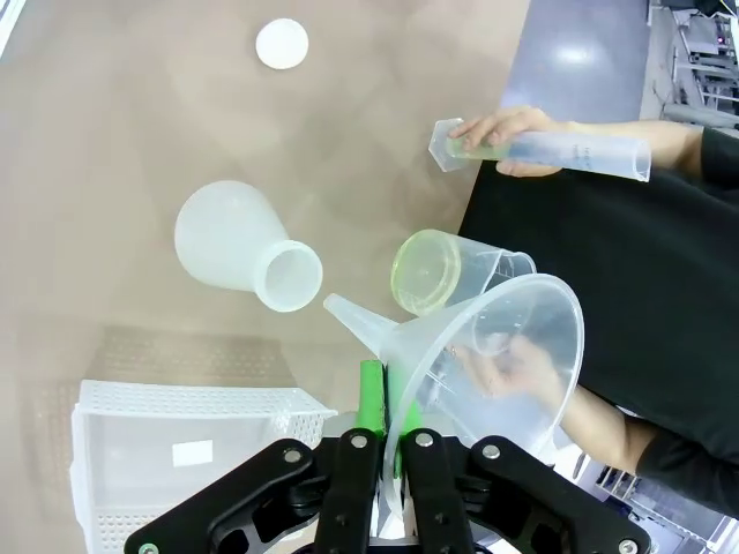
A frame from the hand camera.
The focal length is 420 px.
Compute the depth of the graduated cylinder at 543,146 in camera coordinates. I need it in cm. Depth: 40.2 cm.
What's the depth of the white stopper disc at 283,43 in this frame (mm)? About 369 mm from the camera.
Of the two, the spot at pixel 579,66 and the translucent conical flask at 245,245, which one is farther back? The spot at pixel 579,66, I'd say.
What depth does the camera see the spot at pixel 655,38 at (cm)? Around 272.0 cm.
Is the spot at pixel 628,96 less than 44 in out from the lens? No.
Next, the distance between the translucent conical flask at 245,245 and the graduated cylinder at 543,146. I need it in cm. About 31.6 cm, straight-line.
